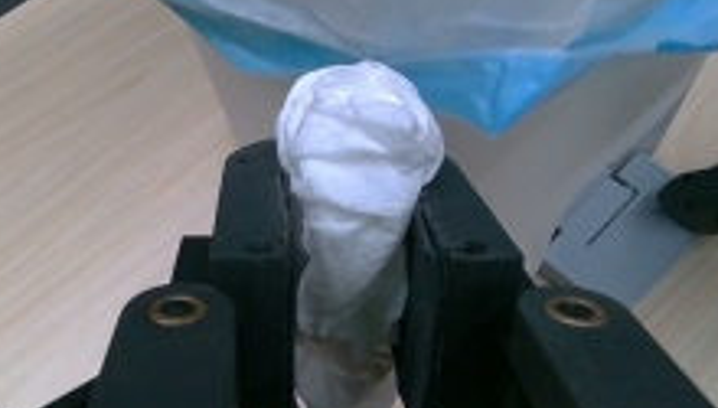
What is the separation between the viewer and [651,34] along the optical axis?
5.94 inches

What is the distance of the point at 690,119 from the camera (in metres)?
0.34

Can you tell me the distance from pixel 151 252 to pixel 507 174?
7.07 inches

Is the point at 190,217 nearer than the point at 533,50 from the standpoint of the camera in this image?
No

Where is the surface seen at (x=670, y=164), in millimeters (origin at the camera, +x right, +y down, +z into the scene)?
(136, -18, 329)

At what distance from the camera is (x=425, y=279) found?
0.285ft

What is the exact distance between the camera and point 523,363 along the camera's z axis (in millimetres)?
74

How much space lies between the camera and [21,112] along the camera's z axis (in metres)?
0.38

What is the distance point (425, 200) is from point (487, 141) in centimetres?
10.8

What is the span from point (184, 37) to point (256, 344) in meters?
0.35

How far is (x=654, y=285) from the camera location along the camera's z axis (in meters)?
0.29

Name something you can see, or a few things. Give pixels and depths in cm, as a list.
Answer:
- pedal [608, 243]: 29.6 cm
- tissue wad [357, 122]: 9.4 cm

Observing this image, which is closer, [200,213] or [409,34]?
[409,34]

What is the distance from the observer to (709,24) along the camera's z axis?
0.16 meters

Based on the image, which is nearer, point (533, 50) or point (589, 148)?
point (533, 50)

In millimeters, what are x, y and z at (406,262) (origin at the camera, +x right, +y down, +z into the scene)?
(6, 8, 96)

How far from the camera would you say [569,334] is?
72 mm

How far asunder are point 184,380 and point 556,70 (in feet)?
0.32
